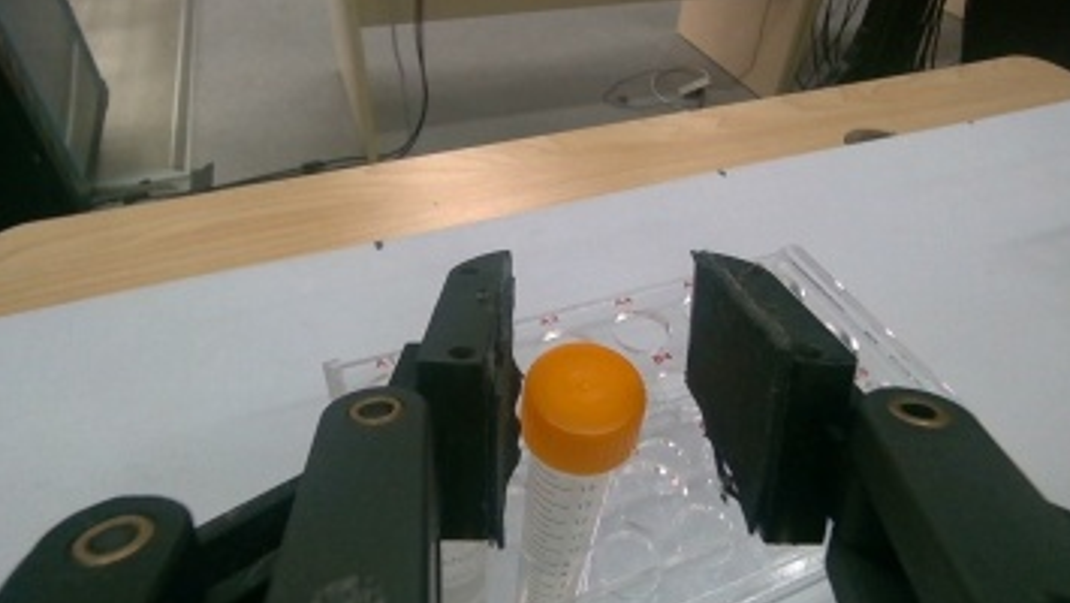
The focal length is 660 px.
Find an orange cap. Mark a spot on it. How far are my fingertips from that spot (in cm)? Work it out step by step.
Where the fingertips would meet: pixel (593, 310), depth ≈ 11.2 cm
Orange cap: pixel (583, 384), depth ≈ 10.0 cm
Forward = object depth - fingertip depth = 10.0 - 11.2 = -1.2 cm
Right of the fingertips ≈ -0.3 cm
Down from the fingertips ≈ 1.1 cm
Straight-line distance = sqrt(forward^2 + right^2 + down^2) = sqrt((-1.2)^2 + (-0.3)^2 + 1.1^2) = 1.7 cm
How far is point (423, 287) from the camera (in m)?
0.30
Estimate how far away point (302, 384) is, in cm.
25.9
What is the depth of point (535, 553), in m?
0.13
